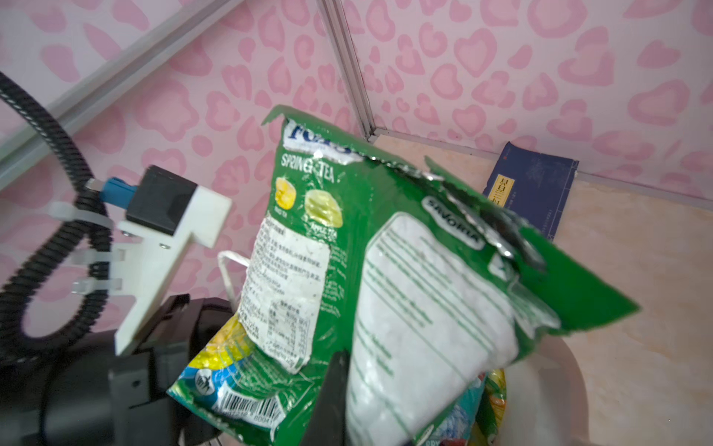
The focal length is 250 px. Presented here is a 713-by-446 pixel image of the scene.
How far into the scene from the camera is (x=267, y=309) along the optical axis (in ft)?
0.39

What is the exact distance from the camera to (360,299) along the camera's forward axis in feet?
0.26

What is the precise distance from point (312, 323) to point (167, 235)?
0.313ft

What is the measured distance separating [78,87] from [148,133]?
0.300 ft

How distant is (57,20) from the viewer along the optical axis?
300 mm

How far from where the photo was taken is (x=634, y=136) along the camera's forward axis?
1.287 ft

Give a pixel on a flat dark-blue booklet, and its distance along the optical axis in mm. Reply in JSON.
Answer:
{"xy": [532, 185], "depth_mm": 468}

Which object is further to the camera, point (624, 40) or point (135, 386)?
point (624, 40)

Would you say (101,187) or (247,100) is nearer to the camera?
(101,187)

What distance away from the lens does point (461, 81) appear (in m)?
0.50

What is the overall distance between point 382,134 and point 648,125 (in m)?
0.49

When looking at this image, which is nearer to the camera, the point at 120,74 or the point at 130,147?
the point at 120,74

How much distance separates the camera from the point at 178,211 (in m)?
0.14

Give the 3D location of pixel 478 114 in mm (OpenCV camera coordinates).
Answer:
(261, -216, 525)

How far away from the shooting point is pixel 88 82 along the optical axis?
0.31m

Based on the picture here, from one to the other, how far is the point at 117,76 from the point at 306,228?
1.349 feet

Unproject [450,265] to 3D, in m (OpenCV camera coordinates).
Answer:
(0.030, 0.012, 0.077)

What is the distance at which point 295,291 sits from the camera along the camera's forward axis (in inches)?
4.39
